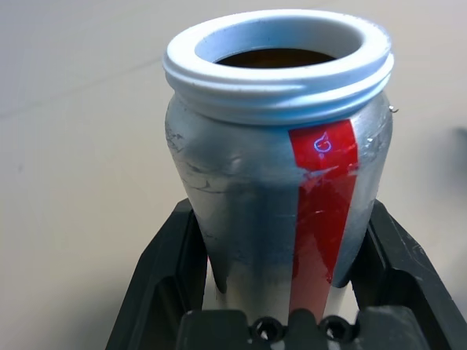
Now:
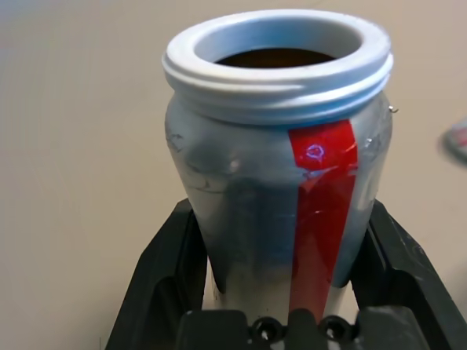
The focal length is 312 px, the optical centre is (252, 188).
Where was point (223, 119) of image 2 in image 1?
on the gripper
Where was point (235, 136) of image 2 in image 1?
moved
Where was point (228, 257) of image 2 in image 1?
on the gripper
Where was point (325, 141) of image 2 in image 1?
moved
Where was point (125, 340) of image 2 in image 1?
on the gripper
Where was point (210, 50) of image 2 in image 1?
moved
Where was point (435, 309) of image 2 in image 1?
on the gripper
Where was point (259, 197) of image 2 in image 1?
on the gripper
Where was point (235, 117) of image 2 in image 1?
on the gripper
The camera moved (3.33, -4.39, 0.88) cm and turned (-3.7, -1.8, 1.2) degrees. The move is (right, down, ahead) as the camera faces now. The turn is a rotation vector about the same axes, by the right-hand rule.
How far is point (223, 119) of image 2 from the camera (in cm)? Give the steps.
In image 1: it moves with the camera, so can't triangulate
Depth ≈ 6.2 cm
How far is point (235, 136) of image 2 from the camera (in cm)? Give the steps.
In image 1: it moved, so can't triangulate
Depth ≈ 6.3 cm
